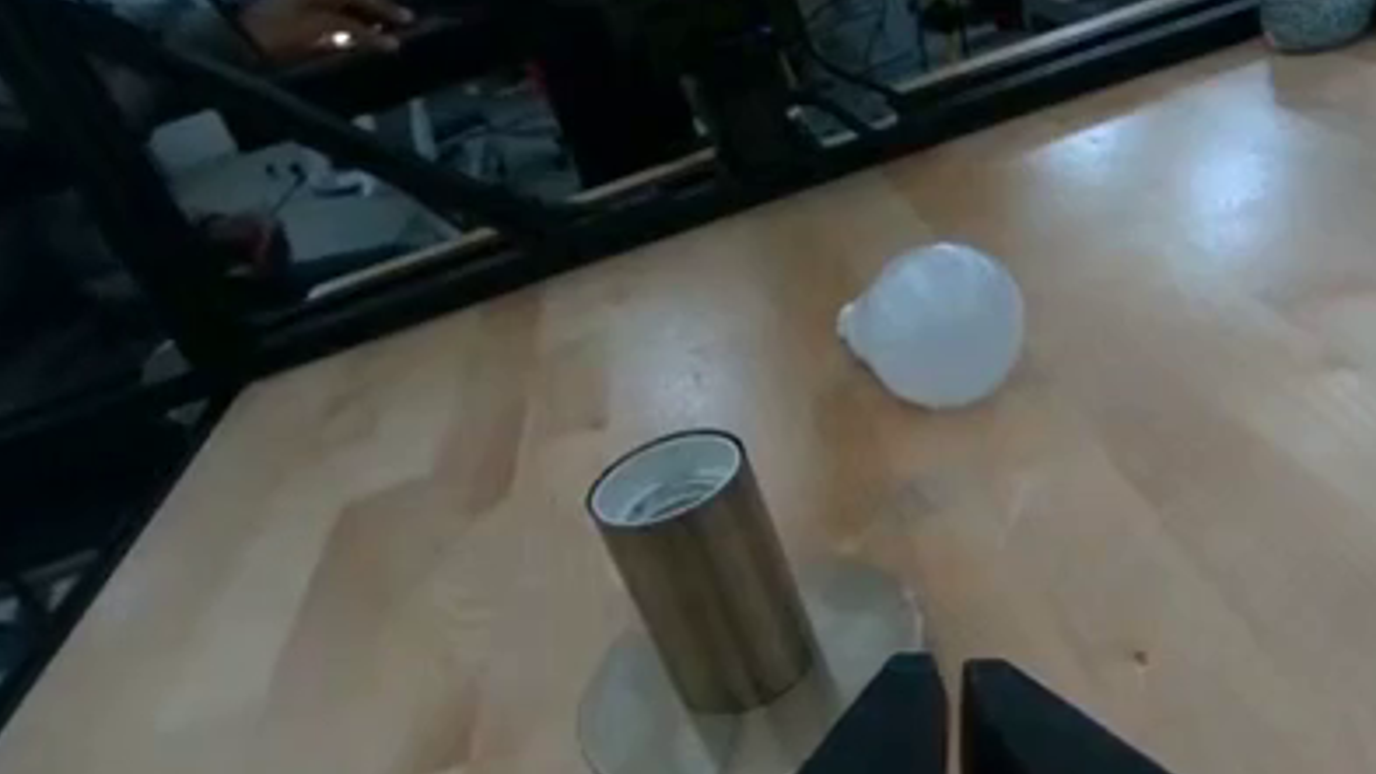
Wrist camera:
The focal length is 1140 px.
(1) What's the white globe seen at <933, 323>'s width, in m?
Solution: About 0.060 meters.
